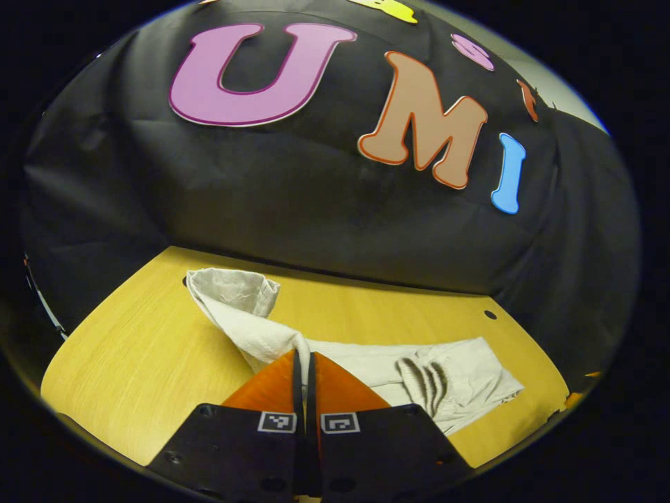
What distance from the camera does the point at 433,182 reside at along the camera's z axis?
0.432 meters

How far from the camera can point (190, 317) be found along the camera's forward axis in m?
0.279

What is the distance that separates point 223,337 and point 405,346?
12.05 inches

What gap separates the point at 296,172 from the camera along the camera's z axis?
0.363 meters

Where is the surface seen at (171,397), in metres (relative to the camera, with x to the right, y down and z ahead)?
(-0.177, 0.189, 0.145)

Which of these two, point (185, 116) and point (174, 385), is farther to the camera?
point (185, 116)

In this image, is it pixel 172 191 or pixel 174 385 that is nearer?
pixel 174 385

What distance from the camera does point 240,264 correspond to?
467 millimetres

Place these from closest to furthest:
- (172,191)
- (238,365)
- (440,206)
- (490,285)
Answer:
1. (238,365)
2. (172,191)
3. (440,206)
4. (490,285)

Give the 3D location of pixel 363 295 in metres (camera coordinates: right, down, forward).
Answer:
(0.069, 0.115, 0.511)

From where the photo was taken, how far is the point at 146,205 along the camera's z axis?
1.076ft

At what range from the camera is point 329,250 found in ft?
1.578

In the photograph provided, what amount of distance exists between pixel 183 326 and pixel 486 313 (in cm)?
78.2

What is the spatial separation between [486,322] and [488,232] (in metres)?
0.295

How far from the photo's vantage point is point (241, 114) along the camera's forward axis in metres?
0.276

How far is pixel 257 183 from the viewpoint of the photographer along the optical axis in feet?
1.181

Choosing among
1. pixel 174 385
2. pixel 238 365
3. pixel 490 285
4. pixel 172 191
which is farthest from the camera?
pixel 490 285

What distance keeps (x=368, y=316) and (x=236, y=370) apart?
0.287 metres

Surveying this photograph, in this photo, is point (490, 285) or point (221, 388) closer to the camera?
point (221, 388)

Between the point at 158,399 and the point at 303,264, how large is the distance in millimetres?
408

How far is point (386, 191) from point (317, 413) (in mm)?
425

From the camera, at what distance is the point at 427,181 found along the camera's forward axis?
427mm

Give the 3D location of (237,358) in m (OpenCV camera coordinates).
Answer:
(-0.126, 0.163, 0.245)
